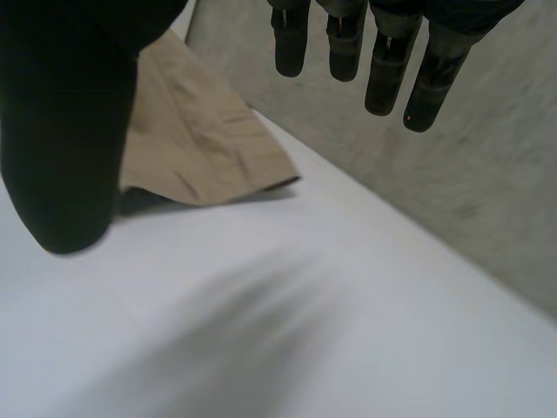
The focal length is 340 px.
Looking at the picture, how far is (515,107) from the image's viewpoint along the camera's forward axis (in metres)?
0.53

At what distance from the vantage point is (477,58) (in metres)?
0.55

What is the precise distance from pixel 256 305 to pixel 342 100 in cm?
48.4

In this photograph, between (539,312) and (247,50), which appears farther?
(247,50)

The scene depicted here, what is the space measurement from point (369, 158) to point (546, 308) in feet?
1.26

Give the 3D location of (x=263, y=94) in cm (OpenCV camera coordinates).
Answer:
(-2.8, -25.9, 79.6)

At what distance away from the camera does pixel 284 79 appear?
2.487 ft

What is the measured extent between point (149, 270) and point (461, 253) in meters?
0.53

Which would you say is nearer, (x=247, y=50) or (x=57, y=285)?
(x=57, y=285)

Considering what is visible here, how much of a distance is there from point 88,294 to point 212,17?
2.542 ft

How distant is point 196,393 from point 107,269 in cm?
13.9

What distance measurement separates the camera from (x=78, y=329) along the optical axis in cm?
27.0

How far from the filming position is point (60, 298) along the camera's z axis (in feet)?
0.93

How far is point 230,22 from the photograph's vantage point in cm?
81.6

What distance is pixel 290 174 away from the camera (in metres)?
0.54

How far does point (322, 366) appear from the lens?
1.107 feet

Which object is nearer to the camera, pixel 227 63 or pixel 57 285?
pixel 57 285

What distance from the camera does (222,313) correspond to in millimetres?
332

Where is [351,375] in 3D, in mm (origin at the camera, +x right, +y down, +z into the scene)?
(76, 170, 343)

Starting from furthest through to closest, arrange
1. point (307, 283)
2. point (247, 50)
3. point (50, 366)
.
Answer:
point (247, 50), point (307, 283), point (50, 366)

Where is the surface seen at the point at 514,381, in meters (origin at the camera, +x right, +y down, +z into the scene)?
(0.295, 0.217, 0.419)

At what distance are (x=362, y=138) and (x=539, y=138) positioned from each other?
28.3cm

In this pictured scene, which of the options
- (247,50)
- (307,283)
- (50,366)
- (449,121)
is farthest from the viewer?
(247,50)
